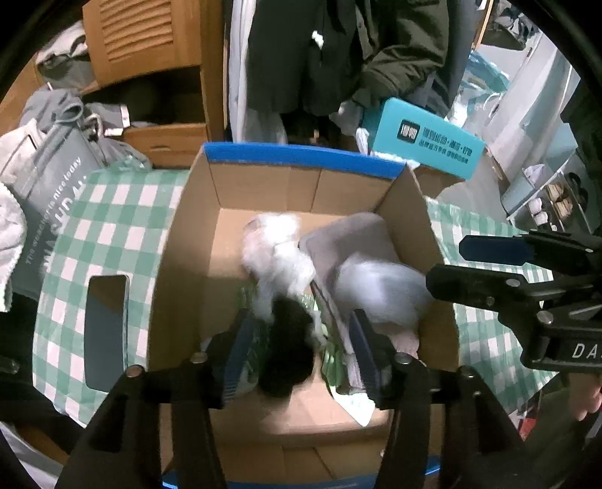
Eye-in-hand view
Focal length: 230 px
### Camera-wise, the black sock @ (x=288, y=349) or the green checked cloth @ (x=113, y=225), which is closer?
the black sock

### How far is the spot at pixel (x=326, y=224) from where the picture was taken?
12.2 inches

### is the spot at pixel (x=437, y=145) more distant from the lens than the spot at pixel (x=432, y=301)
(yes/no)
yes

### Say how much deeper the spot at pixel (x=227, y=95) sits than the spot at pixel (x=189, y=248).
12.5 inches

